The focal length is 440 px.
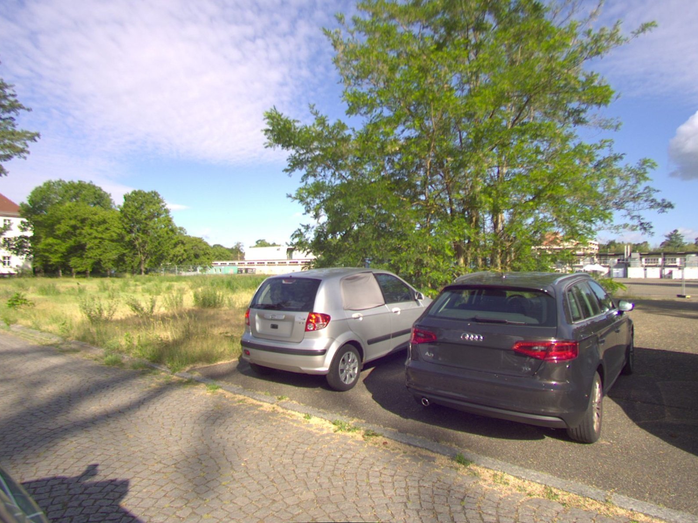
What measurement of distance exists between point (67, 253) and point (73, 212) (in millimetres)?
6476

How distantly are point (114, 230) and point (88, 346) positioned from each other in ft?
164

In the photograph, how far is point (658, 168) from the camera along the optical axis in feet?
32.3

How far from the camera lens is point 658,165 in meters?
9.73

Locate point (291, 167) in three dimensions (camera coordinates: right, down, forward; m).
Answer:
(-1.35, -2.13, 10.09)

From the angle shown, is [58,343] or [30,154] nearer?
[58,343]

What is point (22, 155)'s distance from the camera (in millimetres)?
55135

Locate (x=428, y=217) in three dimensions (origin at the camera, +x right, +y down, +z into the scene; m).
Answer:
(1.99, -1.07, 10.94)

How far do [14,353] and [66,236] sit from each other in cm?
6636

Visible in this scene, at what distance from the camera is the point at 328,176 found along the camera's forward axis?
1039 cm

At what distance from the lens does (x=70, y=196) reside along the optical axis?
7732cm

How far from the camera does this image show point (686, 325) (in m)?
9.73

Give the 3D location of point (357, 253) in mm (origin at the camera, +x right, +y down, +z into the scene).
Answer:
(191, -182, 10394)

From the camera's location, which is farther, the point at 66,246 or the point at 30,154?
the point at 66,246

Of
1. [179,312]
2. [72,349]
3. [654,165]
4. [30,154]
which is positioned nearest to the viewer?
[72,349]

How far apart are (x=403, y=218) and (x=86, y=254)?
73.7 meters

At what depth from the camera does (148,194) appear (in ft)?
185

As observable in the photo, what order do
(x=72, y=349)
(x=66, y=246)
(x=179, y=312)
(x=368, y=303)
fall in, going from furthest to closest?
(x=66, y=246) > (x=179, y=312) > (x=72, y=349) > (x=368, y=303)

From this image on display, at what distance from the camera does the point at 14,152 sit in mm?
49581

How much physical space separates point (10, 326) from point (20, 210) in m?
82.0

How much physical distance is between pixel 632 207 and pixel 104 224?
219ft

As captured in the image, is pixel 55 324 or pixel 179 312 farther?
pixel 179 312

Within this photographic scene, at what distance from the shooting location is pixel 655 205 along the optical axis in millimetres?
12530
